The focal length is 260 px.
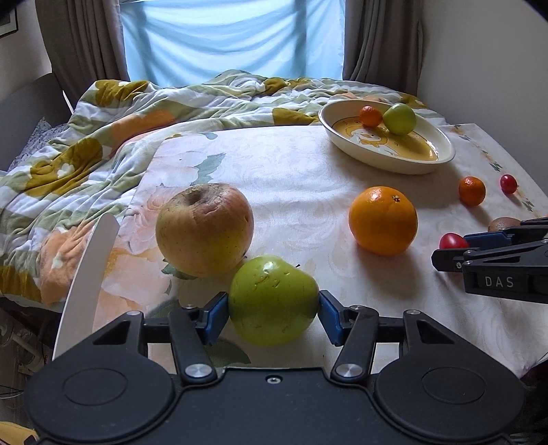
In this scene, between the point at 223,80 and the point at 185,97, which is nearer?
the point at 185,97

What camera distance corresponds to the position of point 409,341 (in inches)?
2.86

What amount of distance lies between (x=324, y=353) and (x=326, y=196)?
150mm

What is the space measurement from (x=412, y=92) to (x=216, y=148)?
1418 millimetres

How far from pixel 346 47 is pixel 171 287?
1506mm

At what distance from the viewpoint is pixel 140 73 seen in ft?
3.68

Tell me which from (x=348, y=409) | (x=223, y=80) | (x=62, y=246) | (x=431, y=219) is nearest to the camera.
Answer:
(x=348, y=409)

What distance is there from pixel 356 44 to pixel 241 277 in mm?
1502

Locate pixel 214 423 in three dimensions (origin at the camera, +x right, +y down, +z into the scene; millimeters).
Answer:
(-13, 40, 44)

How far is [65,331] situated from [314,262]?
0.629 feet

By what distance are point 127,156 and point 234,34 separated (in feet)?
3.35

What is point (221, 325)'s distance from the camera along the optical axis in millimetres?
118

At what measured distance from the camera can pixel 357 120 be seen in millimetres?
354

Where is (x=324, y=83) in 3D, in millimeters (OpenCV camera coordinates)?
(247, -758, 1066)

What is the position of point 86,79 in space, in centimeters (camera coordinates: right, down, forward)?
(-102.0, -86.8, 89.3)

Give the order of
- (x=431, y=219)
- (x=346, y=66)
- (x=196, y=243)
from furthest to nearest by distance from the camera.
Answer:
(x=346, y=66) → (x=431, y=219) → (x=196, y=243)

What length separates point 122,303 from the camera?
0.17 metres

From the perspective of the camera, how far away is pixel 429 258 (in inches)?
7.62

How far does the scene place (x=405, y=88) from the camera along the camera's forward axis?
3.844ft

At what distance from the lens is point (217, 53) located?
114.0 centimetres

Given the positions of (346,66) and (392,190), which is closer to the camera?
(392,190)

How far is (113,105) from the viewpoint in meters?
0.75

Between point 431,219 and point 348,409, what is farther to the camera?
point 431,219
